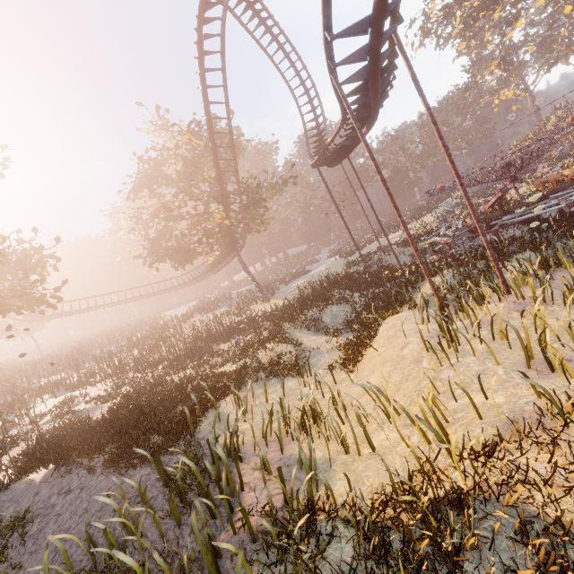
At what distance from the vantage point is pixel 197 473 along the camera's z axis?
5.96 metres

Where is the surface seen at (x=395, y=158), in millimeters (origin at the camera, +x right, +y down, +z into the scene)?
(28619, -33801, 75375)

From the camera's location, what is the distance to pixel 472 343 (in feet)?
25.8

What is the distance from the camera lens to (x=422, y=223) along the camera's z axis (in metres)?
33.1

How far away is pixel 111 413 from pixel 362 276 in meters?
17.9

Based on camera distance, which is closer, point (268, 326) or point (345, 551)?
point (345, 551)

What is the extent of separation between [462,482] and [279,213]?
6982 centimetres

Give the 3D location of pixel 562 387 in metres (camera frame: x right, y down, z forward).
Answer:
(5.00, 1.81, 5.20)

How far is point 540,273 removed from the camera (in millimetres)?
8078

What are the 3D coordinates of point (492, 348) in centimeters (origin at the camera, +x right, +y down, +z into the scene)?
(529, 158, 737)

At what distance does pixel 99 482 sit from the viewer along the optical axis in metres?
8.02

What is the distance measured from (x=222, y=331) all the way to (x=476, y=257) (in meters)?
17.5

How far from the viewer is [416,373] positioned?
7.92 metres

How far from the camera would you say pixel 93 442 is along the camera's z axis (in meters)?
10.5

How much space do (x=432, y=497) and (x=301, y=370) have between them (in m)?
6.99

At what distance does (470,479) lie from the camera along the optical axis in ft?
14.9

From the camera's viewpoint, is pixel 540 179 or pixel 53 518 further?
pixel 540 179

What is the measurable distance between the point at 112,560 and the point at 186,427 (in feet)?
14.6

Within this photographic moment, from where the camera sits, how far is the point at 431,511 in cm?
445

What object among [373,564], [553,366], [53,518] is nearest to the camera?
[373,564]

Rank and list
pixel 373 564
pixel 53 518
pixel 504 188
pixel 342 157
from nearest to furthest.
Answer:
pixel 373 564
pixel 53 518
pixel 342 157
pixel 504 188

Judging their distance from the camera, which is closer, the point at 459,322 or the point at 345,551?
the point at 345,551

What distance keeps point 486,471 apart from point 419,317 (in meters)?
7.94
